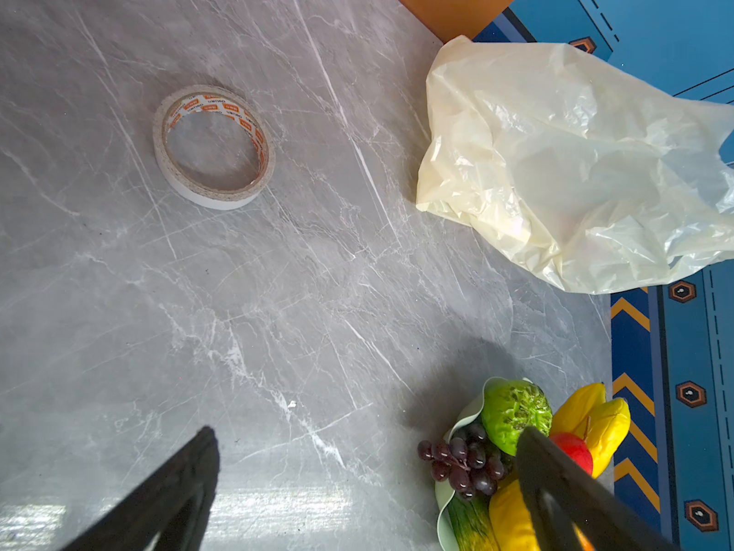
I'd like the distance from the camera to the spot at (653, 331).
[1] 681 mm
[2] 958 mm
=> 1
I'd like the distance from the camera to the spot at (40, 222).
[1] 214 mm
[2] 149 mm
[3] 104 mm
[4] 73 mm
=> 1
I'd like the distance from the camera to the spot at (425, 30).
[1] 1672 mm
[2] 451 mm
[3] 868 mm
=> 2
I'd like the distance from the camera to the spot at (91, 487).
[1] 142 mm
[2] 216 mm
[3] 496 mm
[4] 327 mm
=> 2
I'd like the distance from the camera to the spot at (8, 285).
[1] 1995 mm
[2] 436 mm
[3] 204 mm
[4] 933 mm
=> 3
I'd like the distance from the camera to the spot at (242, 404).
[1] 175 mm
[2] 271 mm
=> 2
